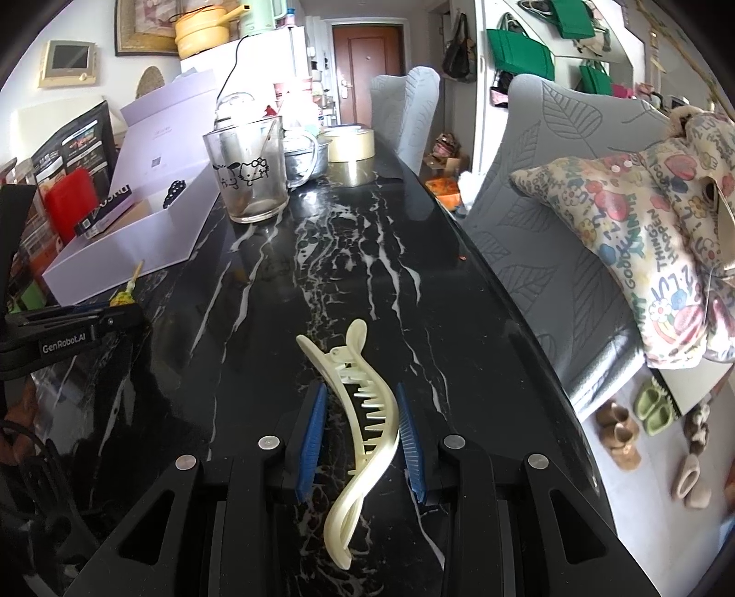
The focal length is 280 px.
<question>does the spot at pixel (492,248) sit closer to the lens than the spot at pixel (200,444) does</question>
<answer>No</answer>
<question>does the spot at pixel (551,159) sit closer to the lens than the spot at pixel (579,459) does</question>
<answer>No</answer>
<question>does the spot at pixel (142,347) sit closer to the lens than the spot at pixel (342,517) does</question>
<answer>No</answer>
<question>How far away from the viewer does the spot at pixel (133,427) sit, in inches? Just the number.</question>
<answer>4.6</answer>
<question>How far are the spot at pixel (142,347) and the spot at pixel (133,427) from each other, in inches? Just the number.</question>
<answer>2.7</answer>
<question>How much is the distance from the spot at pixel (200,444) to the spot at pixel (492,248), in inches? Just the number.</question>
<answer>17.1</answer>
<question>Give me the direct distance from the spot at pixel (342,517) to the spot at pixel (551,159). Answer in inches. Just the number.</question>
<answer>17.8</answer>
